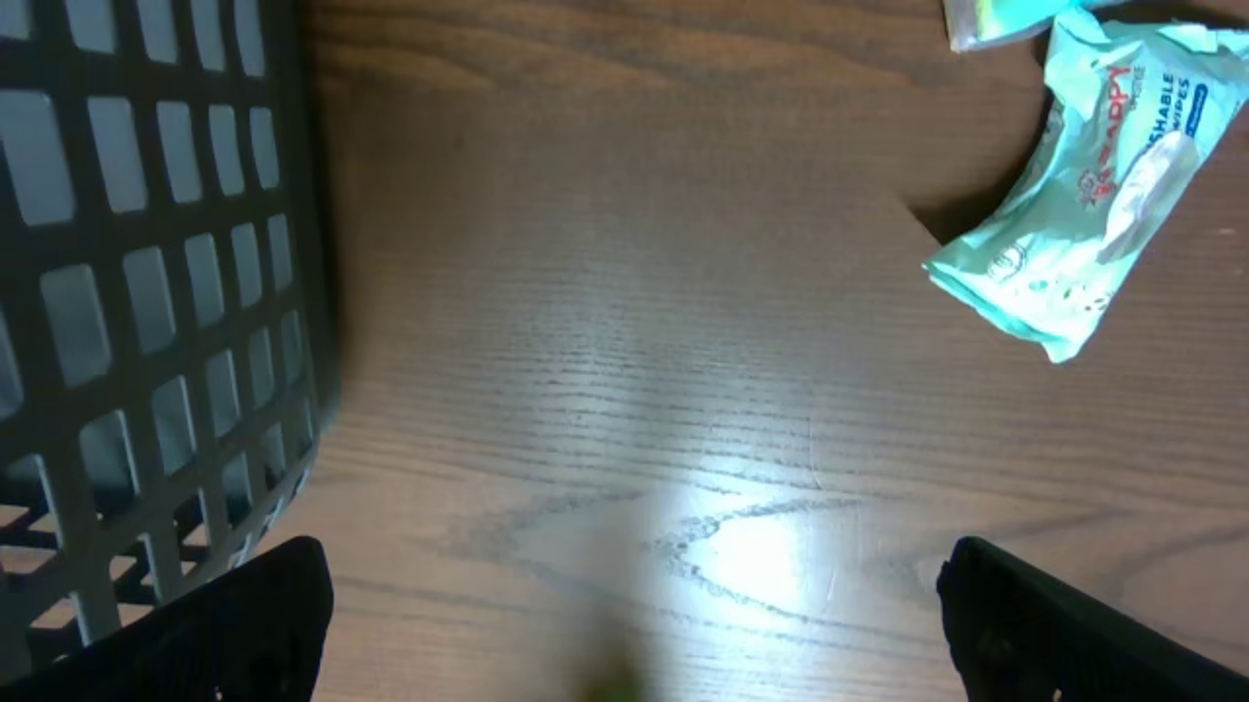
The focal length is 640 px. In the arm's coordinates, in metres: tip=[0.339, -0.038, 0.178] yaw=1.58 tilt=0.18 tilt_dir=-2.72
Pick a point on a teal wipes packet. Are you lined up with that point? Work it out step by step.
Teal wipes packet: pixel (1146, 80)
Going straight down, the gripper lands at: (659, 304)
Error right in the picture ≈ 0.153 m
Error up in the picture ≈ 0.087 m
Picture right, in the arm's axes = (cos(yaw), sin(yaw)) = (cos(1.58), sin(1.58)) = (-0.009, 1.000)
Picture up, in the arm's axes = (-sin(yaw), cos(yaw)) = (-1.000, -0.009)
Move = error right × picture right + error up × picture up = 0.153 × (-0.009, 1.000) + 0.087 × (-1.000, -0.009) = (-0.088, 0.152) m
New position = tip + move = (0.339, -0.038) + (-0.088, 0.152) = (0.251, 0.114) m
Length of the move = √((-0.088)² + 0.152²) = 0.176 m
Lined up (within 0.02 m)? 0.176 ≥ 0.02, so no
